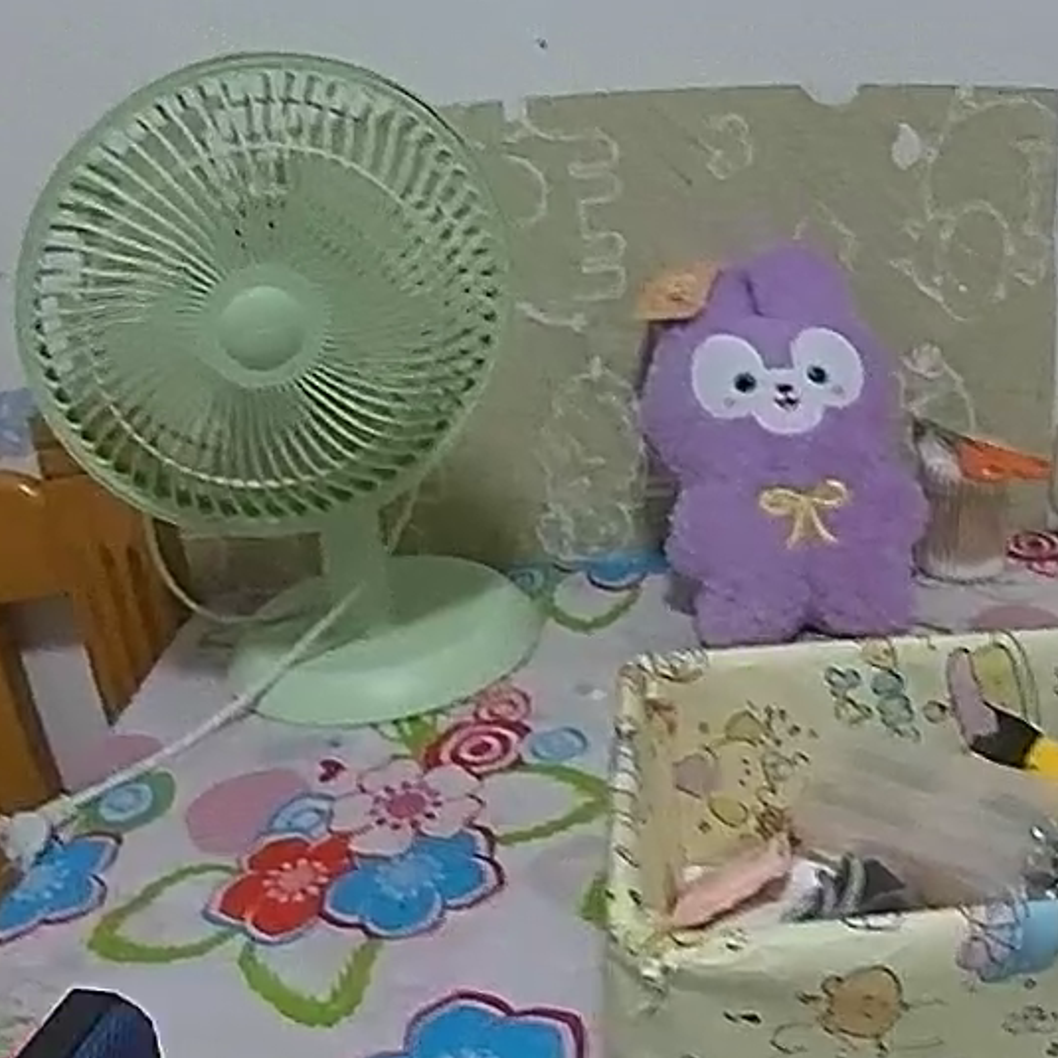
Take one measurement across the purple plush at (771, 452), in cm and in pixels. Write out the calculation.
Physical size ≈ 13.4 cm
Edges: (663, 474), (906, 426)
Apparent size = √((906 - 663)² + (474 - 426)²) = 248 px
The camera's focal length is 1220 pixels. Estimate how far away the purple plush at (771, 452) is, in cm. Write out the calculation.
Depth = focal length · physical size / apparent size = 1220 · 13.4 / 248 = 65.9 cm
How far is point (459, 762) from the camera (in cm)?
56.3
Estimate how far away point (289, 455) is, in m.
0.50
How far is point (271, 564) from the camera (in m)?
0.76
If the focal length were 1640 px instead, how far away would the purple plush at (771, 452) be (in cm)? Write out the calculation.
Depth = focal length · physical size / apparent size = 1640 · 13.4 / 248 = 88.6 cm
